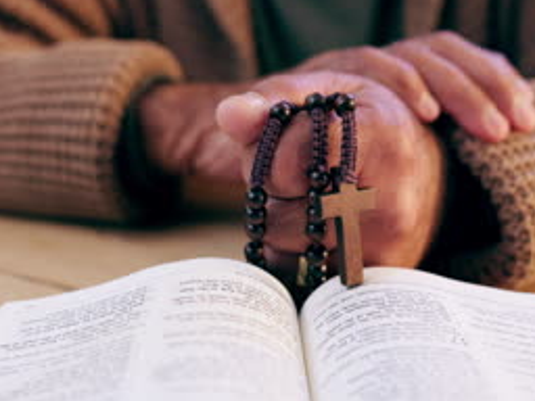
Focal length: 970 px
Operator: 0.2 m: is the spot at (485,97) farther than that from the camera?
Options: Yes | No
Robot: Yes
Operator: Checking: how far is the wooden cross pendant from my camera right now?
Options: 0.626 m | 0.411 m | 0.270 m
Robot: 0.411 m
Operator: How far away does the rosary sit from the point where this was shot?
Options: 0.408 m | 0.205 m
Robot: 0.408 m
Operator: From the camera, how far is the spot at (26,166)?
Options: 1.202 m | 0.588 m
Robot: 0.588 m
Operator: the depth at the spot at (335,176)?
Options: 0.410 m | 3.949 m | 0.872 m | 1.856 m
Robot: 0.410 m
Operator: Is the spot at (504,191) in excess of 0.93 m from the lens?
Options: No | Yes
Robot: No
